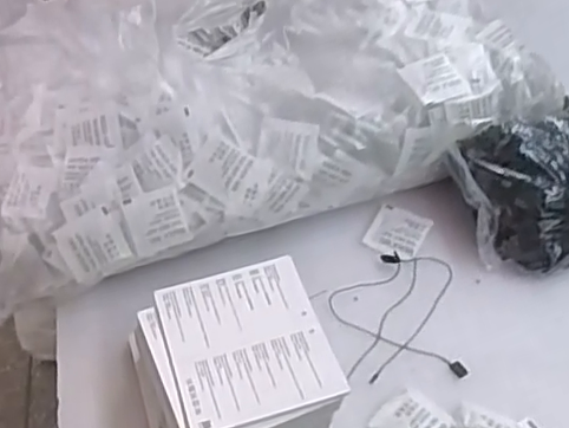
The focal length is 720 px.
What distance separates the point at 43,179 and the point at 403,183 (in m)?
0.27

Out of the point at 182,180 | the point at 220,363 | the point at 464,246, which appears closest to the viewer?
the point at 220,363

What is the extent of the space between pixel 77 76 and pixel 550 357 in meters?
0.39

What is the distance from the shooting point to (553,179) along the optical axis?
1.705 feet

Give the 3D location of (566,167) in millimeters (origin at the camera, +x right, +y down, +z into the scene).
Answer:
(192, -33, 522)

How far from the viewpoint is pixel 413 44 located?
57.1 centimetres

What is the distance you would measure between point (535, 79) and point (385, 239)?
161 millimetres

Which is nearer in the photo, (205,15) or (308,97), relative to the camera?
(308,97)

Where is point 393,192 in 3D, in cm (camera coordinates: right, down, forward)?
(8.2, -1.7, 55.9)

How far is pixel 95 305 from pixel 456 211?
28.0 cm

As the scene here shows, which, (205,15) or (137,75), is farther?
(205,15)

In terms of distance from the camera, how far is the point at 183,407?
0.40 m

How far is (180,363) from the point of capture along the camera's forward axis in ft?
1.36

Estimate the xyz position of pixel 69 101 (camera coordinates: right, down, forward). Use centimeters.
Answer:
(-16.2, -8.5, 52.6)

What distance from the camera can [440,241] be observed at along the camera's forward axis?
549mm

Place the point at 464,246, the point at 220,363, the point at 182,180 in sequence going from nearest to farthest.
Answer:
the point at 220,363, the point at 182,180, the point at 464,246

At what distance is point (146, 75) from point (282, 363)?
240mm

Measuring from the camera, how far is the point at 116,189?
0.49 meters

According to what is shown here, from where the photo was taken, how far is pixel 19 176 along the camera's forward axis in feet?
1.68

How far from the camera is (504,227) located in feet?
1.73

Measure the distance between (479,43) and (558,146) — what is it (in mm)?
101

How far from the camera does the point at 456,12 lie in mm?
596

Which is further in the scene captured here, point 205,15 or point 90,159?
point 205,15
